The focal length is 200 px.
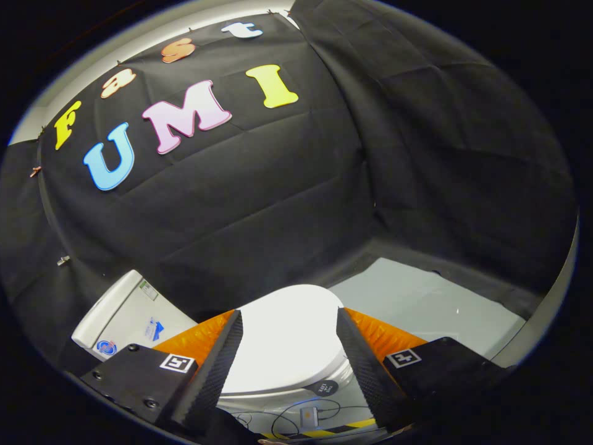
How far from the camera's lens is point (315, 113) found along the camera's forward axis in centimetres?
80.3

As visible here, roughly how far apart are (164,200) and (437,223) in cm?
114.9

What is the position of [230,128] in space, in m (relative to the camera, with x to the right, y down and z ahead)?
(-0.268, -0.450, 0.729)

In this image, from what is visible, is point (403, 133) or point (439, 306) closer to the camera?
point (439, 306)

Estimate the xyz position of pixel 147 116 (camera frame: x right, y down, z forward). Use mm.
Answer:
(-672, -574, 612)

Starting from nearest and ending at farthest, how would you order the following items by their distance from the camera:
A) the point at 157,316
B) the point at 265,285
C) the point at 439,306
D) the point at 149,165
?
the point at 157,316, the point at 439,306, the point at 149,165, the point at 265,285

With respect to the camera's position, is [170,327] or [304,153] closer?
[170,327]

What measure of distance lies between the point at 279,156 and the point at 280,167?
0.172 feet

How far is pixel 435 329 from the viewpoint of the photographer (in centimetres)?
43.6

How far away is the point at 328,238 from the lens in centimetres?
97.2

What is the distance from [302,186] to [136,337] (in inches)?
33.50

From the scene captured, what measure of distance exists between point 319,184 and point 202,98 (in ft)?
2.334

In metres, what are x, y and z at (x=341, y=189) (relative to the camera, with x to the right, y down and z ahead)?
(0.210, -0.179, 0.924)

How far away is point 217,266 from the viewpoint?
0.856m

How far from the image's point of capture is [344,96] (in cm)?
79.2

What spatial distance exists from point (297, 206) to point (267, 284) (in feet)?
1.513

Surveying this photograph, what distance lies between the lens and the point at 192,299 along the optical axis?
2.827ft

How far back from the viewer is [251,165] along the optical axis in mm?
788

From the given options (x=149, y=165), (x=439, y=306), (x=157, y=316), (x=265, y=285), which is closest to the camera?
(x=157, y=316)

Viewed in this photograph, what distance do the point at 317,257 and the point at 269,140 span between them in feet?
2.169

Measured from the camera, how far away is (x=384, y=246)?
3.240ft

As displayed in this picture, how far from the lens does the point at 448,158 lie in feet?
1.790
